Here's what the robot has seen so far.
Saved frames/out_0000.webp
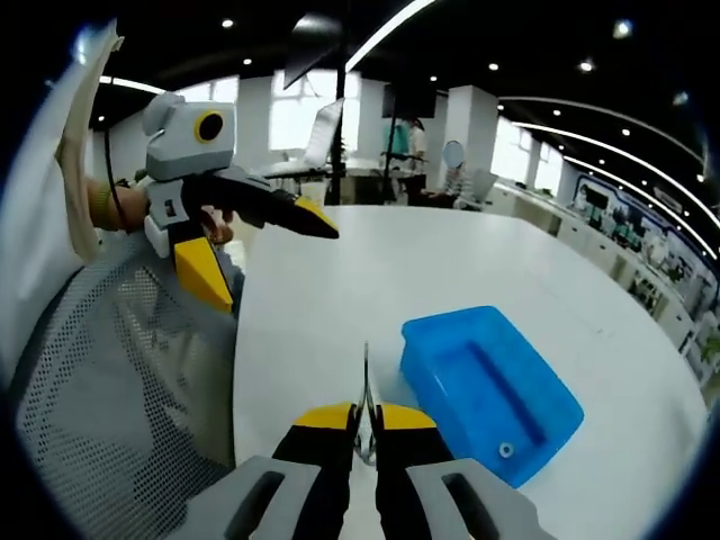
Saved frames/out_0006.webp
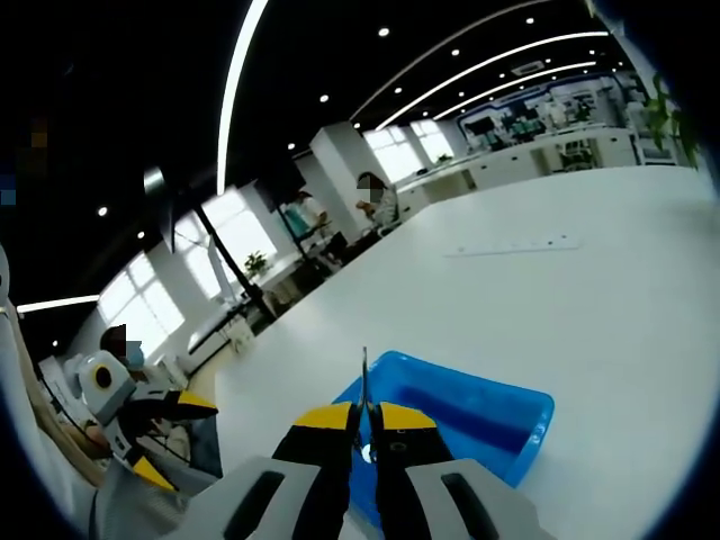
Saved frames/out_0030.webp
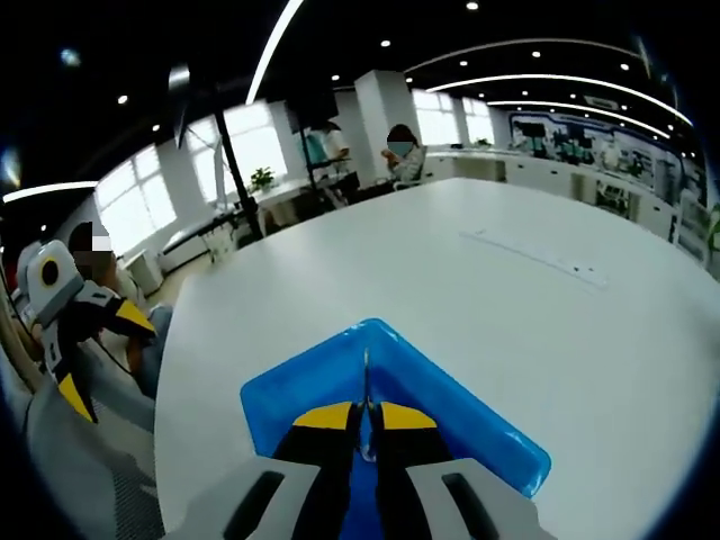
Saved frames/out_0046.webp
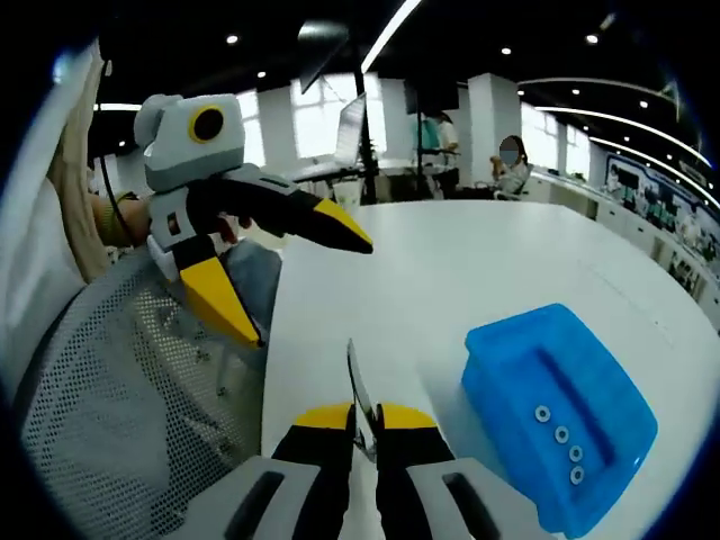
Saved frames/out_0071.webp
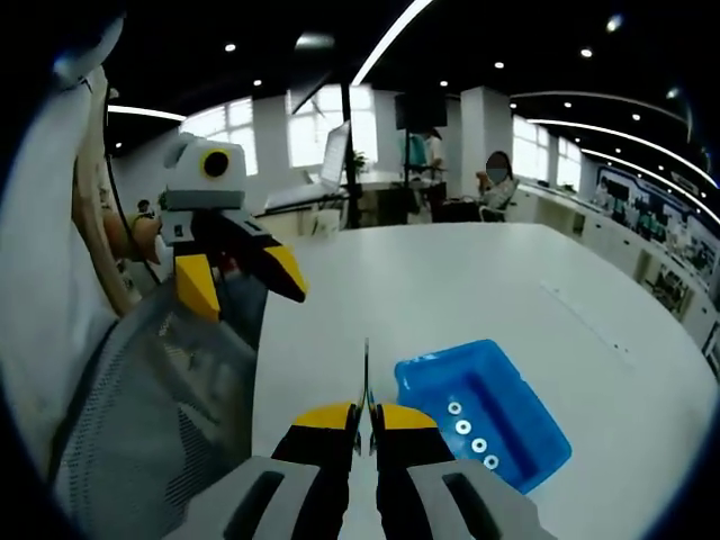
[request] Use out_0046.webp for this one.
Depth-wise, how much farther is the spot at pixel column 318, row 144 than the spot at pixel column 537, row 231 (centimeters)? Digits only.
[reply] 302
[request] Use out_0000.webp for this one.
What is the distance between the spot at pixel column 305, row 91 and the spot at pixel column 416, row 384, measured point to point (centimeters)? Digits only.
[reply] 449
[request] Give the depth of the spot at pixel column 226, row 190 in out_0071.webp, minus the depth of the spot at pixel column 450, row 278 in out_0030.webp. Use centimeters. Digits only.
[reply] -13
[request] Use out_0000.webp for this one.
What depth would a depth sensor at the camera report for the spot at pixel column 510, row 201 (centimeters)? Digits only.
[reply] 253
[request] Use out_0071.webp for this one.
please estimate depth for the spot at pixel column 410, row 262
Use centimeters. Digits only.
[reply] 53
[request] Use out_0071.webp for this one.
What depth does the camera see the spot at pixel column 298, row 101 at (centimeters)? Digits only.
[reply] 72
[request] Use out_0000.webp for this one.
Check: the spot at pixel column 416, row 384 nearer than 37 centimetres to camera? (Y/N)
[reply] Y.
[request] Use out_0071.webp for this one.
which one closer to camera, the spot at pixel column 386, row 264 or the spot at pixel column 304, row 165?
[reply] spot at pixel column 386, row 264
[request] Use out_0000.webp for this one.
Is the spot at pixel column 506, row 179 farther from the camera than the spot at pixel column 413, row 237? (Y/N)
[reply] Y.
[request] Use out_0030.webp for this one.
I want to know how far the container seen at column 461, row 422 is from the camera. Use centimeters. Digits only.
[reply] 12
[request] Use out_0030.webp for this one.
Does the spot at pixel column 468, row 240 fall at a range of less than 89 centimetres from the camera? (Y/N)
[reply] Y.
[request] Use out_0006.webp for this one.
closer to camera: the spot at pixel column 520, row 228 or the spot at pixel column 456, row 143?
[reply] spot at pixel column 520, row 228
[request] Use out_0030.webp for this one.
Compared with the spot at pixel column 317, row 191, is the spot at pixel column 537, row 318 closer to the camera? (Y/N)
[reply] Y.
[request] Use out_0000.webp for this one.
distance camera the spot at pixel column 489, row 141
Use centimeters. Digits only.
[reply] 319
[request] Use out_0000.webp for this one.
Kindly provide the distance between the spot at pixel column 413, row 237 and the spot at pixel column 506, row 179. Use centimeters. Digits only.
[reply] 535
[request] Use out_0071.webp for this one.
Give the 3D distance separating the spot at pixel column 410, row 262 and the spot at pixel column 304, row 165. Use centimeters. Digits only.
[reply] 394
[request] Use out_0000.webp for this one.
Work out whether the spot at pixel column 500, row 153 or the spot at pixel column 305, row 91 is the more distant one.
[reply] spot at pixel column 500, row 153
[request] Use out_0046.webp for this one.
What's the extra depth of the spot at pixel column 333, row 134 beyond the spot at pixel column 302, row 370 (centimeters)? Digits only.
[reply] 323
